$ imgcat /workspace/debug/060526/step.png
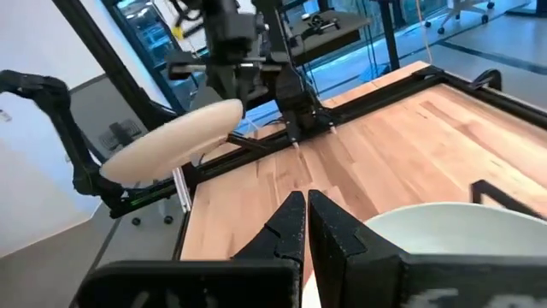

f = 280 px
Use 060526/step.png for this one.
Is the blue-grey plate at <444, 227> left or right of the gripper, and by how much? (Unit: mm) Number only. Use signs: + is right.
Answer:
+121
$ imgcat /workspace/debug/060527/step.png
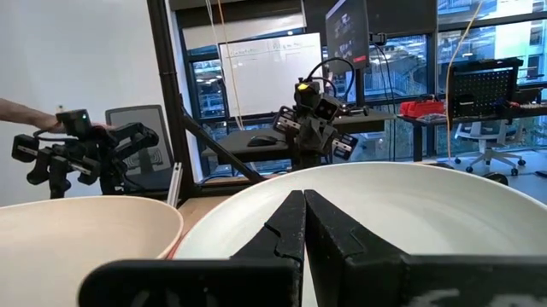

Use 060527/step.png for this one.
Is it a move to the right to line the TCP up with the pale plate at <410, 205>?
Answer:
yes
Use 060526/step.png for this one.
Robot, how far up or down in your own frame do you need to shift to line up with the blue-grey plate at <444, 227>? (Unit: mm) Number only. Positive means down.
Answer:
+76
